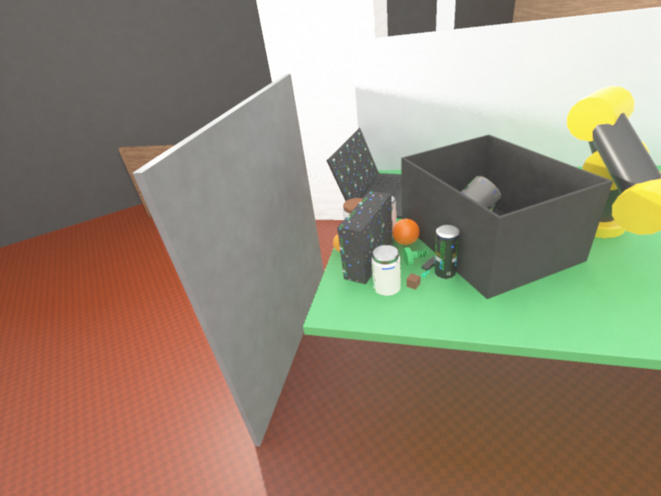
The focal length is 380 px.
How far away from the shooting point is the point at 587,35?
45.16 inches

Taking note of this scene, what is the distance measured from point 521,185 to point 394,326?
579 millimetres

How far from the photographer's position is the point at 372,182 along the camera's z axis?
144.4 cm

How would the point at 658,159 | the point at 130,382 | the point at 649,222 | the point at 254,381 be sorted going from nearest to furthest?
1. the point at 649,222
2. the point at 254,381
3. the point at 658,159
4. the point at 130,382

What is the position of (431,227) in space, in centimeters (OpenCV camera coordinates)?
(27.6, -5.5, 102.6)

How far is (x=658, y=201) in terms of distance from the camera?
77.2 centimetres

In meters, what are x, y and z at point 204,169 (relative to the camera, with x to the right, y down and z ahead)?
(-0.306, -0.192, 0.914)

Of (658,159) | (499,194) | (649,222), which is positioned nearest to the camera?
(649,222)

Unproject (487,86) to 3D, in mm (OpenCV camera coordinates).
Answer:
(537, -554, 1289)

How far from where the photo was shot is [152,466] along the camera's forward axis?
1.268 m

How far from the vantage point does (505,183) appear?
112.8 centimetres

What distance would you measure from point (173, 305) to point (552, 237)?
1747mm

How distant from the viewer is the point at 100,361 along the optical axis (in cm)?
169.1

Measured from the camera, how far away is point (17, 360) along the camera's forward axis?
5.769ft

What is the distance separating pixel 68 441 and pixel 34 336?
76.5 cm

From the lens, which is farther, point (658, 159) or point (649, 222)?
point (658, 159)

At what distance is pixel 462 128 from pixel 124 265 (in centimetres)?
207.1

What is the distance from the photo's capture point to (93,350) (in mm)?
1751

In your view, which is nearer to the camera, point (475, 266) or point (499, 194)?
point (475, 266)

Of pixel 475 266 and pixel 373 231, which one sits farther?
pixel 373 231

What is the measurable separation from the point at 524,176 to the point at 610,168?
8.01 inches

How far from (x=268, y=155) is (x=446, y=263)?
0.694 meters

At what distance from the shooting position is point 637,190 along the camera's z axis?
79.3 cm
